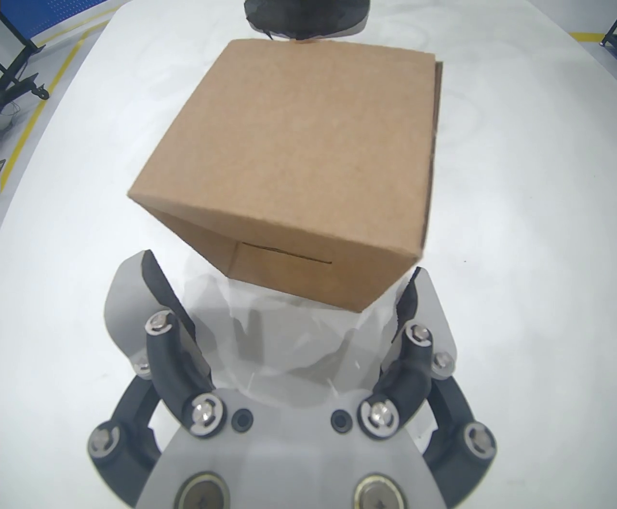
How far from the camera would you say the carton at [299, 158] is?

That's 66 millimeters.

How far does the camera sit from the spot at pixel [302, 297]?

Maybe 129 millimeters.

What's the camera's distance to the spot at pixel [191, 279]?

That's 140 millimeters.

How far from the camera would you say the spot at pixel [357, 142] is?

67 millimeters.

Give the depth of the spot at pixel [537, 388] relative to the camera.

The spot at pixel [537, 388] sits about 99 millimeters away.

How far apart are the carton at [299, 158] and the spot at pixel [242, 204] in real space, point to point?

roughly 22 millimeters

